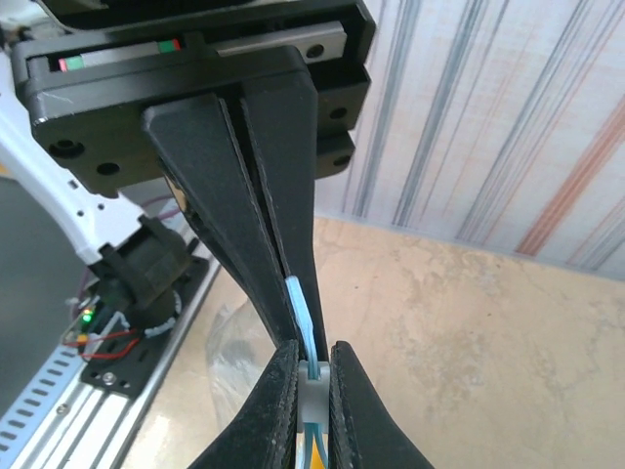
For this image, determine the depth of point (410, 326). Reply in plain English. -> The range from the camera to point (410, 326) is 0.503 m.
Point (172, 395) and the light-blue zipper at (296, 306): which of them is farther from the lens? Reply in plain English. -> Out of point (172, 395) and the light-blue zipper at (296, 306), the one further from the camera is point (172, 395).
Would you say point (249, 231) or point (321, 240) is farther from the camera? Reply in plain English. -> Looking at point (249, 231) and point (321, 240), the one further back is point (321, 240).
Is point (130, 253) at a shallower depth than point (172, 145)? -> no
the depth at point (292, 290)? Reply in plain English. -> From where the picture was taken, point (292, 290) is about 0.099 m away.
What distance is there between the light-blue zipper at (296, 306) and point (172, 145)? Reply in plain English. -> The actual distance between the light-blue zipper at (296, 306) and point (172, 145) is close to 0.051 m.
